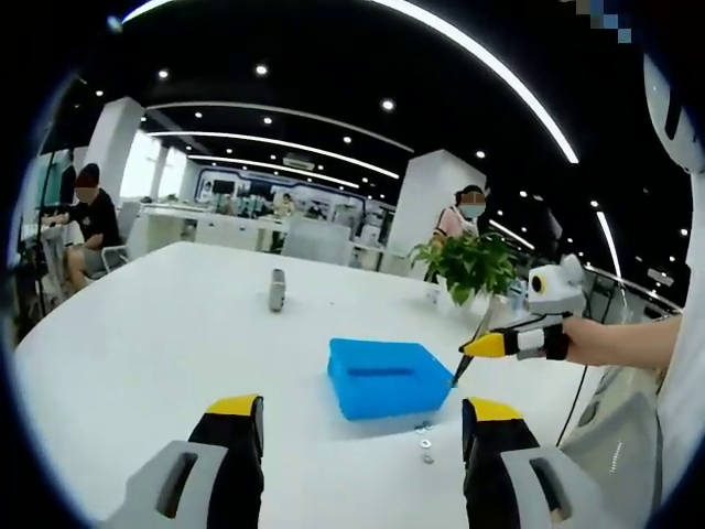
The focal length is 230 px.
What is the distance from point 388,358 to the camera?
1.229 feet

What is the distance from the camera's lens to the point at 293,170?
466.2 cm

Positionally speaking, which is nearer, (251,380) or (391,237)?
(251,380)

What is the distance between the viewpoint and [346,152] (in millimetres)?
4283

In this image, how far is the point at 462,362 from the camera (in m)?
0.25

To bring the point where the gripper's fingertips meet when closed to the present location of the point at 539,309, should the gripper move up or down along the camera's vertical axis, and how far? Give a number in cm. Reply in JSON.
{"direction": "up", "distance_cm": 2.8}

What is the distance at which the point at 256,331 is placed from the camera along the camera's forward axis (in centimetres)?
38.6

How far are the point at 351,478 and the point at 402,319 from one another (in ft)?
1.70

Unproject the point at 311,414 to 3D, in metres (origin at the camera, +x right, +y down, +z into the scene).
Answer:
(-0.065, 0.154, 0.244)

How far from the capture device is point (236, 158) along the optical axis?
4438 millimetres

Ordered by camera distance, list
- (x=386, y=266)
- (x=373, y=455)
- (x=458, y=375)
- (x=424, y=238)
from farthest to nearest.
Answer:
(x=386, y=266) → (x=424, y=238) → (x=458, y=375) → (x=373, y=455)

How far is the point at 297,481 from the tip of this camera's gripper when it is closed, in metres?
0.14

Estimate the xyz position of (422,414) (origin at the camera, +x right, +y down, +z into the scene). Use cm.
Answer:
(8.1, 18.1, 28.7)

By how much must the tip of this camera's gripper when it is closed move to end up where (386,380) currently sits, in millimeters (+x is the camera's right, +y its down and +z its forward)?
(30, 91, 234)

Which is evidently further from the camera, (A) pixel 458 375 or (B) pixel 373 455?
(A) pixel 458 375

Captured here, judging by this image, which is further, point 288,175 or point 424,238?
point 288,175

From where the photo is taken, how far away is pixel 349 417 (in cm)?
24.7

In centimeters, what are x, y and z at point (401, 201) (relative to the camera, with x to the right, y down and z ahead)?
(61.3, -144.5, 370.0)

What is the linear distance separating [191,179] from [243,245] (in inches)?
180.84

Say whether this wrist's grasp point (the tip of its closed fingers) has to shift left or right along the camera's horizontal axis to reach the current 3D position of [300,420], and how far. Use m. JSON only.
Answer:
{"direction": "left", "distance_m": 0.079}

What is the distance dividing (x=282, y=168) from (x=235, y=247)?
3.33m

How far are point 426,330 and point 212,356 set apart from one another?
1.717 ft

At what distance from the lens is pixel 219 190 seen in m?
4.00

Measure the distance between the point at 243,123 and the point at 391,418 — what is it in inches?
191.58

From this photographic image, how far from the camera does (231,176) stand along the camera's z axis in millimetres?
4616

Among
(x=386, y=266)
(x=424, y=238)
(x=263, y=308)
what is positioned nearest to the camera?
(x=263, y=308)

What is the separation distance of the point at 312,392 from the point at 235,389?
0.340 ft
